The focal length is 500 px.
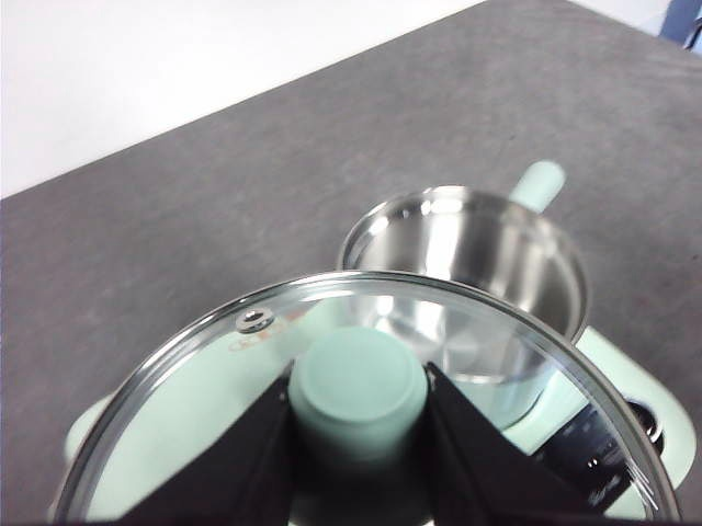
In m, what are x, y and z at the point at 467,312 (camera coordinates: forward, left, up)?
(0.178, -0.039, -0.018)

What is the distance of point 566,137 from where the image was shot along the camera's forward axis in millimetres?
626

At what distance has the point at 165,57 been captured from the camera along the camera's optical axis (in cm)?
58.6

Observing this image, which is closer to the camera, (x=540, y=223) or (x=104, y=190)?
(x=540, y=223)

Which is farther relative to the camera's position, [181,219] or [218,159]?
[218,159]

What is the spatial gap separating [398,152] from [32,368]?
0.441m

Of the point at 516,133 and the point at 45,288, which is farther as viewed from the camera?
the point at 516,133

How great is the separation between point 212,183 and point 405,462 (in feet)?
1.729

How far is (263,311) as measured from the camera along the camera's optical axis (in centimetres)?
17.5

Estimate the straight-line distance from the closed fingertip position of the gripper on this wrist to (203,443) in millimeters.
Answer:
55

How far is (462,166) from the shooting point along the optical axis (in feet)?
1.957

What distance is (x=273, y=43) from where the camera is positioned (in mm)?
666

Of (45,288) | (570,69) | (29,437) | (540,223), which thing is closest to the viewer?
(540,223)

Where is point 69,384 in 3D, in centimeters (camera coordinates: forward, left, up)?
(42.4, 24.5, -10.2)

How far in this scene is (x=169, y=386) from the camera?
156 mm

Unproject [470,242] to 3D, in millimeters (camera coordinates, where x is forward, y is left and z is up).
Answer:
(372, -83, 15)

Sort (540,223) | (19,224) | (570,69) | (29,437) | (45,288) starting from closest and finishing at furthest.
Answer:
(540,223) < (29,437) < (45,288) < (19,224) < (570,69)

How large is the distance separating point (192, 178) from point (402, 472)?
543 millimetres

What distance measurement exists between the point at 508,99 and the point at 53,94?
55.2 centimetres

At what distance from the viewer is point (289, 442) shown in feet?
0.322

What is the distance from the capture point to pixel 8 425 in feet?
1.319

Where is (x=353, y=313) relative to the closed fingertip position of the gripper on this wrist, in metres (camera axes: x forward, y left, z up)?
(0.047, 0.002, 0.009)

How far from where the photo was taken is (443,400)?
0.098 m

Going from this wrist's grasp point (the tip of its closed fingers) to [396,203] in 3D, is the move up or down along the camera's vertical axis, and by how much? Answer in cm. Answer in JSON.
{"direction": "up", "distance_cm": 6.9}

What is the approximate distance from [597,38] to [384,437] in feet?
2.823

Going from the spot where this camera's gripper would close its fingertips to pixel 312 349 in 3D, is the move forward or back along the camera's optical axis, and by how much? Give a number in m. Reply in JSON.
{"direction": "back", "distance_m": 0.021}

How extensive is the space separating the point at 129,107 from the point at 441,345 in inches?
22.04
